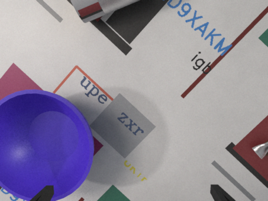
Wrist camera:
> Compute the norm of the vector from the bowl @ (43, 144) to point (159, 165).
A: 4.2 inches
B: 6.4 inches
A
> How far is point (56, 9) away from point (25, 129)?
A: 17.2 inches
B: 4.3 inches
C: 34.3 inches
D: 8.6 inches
B
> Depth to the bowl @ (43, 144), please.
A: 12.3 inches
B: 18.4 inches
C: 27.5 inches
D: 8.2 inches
D
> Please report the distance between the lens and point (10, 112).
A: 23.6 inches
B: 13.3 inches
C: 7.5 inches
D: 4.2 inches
C
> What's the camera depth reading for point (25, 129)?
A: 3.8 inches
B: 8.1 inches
B
